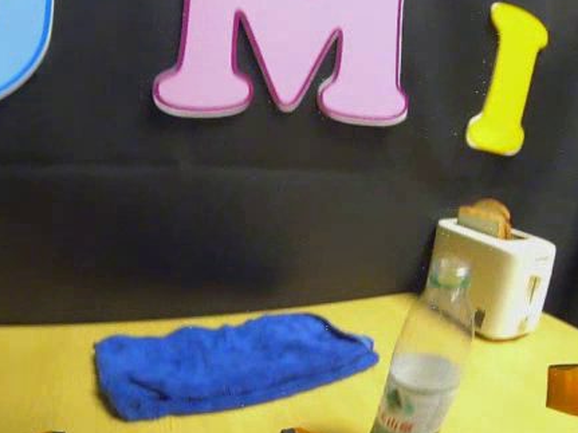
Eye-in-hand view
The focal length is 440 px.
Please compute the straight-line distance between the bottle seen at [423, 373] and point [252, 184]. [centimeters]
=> The real-world distance between the bottle seen at [423, 373] and point [252, 184] is approximately 32.5 centimetres.
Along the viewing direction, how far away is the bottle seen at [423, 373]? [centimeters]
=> In camera coordinates, the bottle seen at [423, 373] has a depth of 27.6 centimetres.
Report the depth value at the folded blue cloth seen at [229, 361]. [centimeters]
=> In camera coordinates, the folded blue cloth seen at [229, 361] has a depth of 46.2 centimetres.
